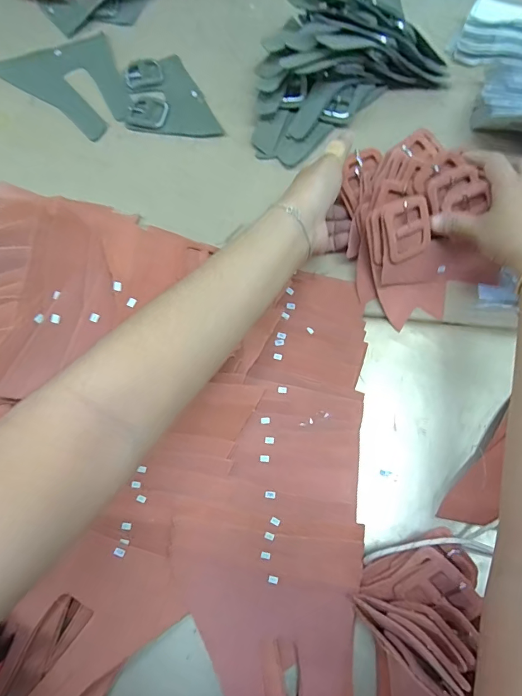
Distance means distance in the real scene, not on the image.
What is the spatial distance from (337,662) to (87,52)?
0.749m

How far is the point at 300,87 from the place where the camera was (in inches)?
19.99

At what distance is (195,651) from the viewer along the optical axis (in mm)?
340

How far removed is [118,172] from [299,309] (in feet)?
0.914

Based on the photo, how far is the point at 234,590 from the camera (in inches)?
13.31

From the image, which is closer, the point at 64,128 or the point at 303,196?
the point at 303,196

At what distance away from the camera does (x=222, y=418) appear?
374 mm

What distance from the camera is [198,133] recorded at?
1.689 ft

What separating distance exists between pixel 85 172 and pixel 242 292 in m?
0.323

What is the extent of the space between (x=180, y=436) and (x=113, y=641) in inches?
6.89

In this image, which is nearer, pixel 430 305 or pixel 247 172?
pixel 430 305

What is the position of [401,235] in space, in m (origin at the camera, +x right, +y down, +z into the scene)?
(0.132, -0.105, 0.389)

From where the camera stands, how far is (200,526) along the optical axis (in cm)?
35.1

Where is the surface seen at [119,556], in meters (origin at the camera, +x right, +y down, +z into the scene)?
(-0.119, 0.177, 0.346)

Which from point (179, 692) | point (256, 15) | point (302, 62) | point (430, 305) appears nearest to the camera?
point (179, 692)

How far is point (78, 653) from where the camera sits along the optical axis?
1.092 ft

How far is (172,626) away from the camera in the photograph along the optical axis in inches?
13.57

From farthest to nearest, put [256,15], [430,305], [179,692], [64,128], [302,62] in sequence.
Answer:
1. [256,15]
2. [64,128]
3. [302,62]
4. [430,305]
5. [179,692]

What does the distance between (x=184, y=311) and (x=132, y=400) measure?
68 millimetres

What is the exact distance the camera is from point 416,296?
0.427 m

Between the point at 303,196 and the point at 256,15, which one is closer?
the point at 303,196

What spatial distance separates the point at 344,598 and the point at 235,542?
99 mm

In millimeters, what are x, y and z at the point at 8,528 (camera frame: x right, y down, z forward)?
(-107, 77, 176)
